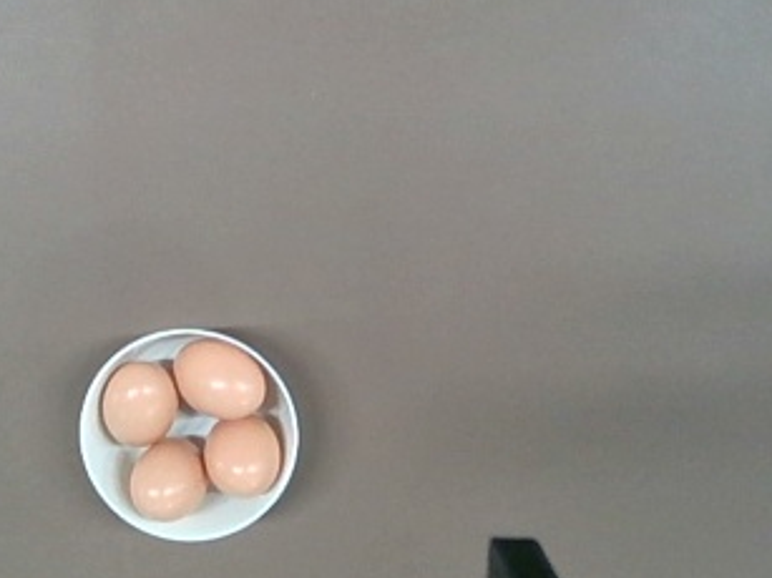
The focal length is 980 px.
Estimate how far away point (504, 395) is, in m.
0.567
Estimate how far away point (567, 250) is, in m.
0.558
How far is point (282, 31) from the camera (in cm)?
54.9
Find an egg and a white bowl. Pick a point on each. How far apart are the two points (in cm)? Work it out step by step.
Egg: pixel (222, 378), depth ≈ 52.5 cm
White bowl: pixel (222, 516), depth ≈ 53.7 cm
Gap across the image ≈ 7.9 cm
Depth gap = 53.7 - 52.5 = 1.2 cm
Total distance = √(gap across the image² + depth gap²) = √(7.9² + 1.2²) = 8.0 cm
